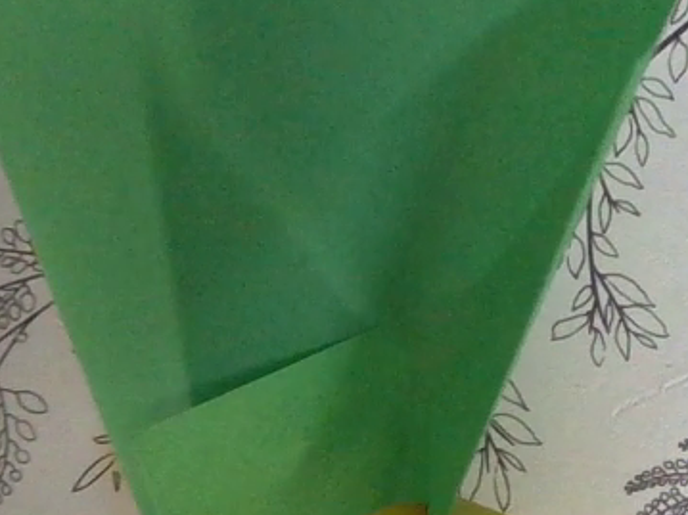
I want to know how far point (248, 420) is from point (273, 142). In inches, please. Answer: around 1.5 in
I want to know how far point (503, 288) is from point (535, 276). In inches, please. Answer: around 0.2 in
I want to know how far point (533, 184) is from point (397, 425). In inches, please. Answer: around 1.5 in
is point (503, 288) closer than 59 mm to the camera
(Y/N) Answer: N
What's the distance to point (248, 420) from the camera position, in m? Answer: around 0.105 m
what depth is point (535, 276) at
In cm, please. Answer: around 10.1 cm
